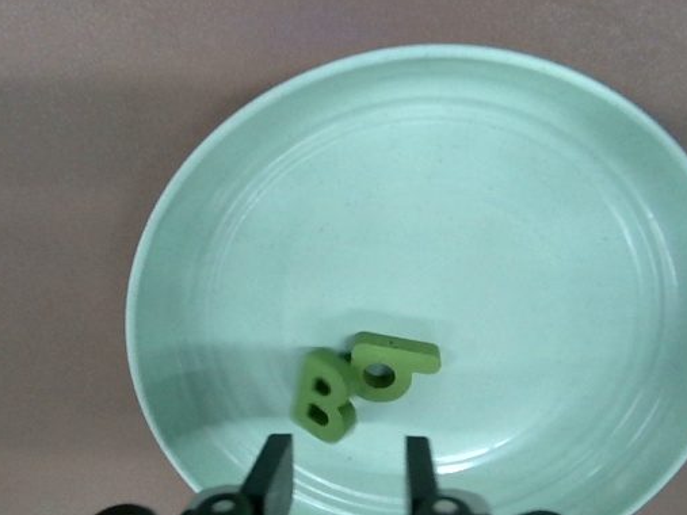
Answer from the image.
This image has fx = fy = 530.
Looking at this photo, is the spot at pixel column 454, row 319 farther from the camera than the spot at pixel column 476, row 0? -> Yes.
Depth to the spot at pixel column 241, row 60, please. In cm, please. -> 16.6
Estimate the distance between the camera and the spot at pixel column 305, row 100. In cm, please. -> 15.5
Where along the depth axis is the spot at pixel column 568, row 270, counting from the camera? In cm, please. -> 17.4
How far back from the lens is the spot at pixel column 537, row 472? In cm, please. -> 19.3
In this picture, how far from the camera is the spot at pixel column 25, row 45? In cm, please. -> 17.0
